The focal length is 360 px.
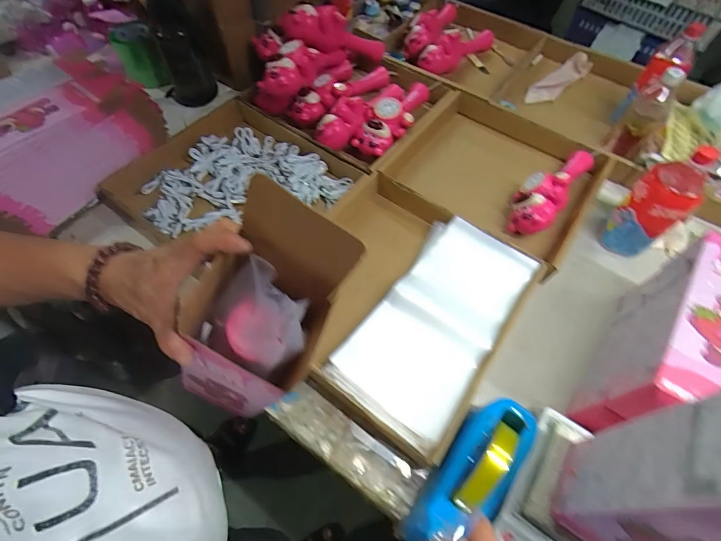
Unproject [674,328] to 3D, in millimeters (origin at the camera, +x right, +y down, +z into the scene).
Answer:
(363, 67, 420)

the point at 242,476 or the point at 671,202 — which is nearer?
the point at 671,202

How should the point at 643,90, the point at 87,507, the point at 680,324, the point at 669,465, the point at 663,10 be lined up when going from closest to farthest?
1. the point at 87,507
2. the point at 669,465
3. the point at 680,324
4. the point at 643,90
5. the point at 663,10

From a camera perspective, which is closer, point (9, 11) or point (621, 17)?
point (9, 11)

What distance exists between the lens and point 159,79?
0.87m

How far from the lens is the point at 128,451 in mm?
281

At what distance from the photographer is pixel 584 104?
935 mm

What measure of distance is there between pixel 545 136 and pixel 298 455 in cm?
110.0

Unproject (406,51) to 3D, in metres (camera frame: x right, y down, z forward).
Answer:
(0.125, -0.589, 0.979)

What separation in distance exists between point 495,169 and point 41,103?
2.831ft

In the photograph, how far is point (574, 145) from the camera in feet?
2.67

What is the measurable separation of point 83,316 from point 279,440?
63.7 cm

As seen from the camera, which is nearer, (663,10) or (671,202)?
(671,202)

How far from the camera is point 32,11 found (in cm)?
93.0

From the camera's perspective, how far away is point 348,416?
21.23 inches

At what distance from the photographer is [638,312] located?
0.56 m

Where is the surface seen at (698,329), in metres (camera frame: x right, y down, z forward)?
(0.389, 0.067, 0.419)

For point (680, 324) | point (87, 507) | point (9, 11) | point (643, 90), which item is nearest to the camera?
point (87, 507)

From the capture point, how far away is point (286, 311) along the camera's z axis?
0.972 ft

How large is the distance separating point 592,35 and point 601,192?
1705 mm

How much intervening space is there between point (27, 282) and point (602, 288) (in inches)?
33.13

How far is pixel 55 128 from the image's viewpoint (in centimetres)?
59.8

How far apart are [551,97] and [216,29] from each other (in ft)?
2.69
